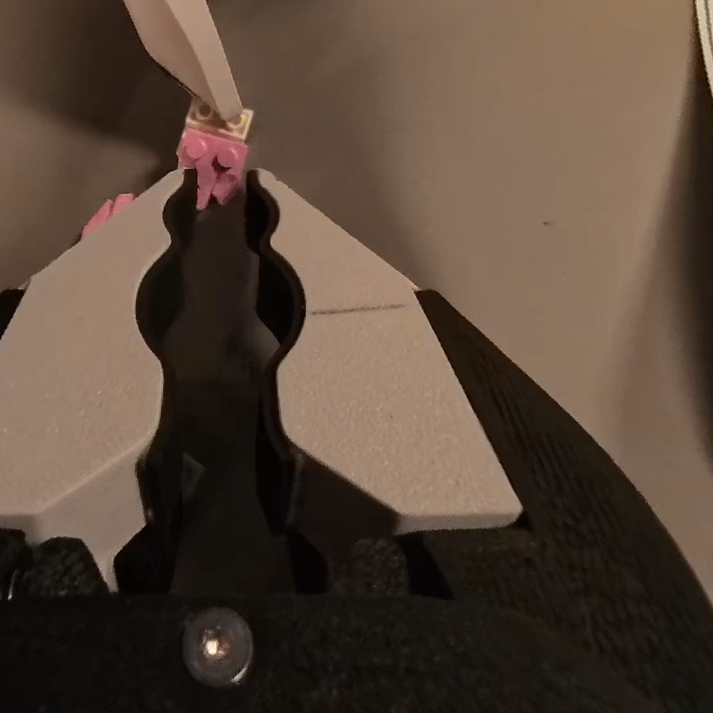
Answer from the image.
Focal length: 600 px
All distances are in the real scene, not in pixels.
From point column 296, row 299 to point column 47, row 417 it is 4.0 centimetres.
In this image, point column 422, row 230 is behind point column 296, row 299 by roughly 5.4 centimetres.
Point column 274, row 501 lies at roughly 13.7 centimetres from the camera.
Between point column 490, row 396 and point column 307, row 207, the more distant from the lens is point column 307, row 207.
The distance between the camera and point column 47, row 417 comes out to 7.1 centimetres.
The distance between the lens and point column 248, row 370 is 15.0 centimetres.
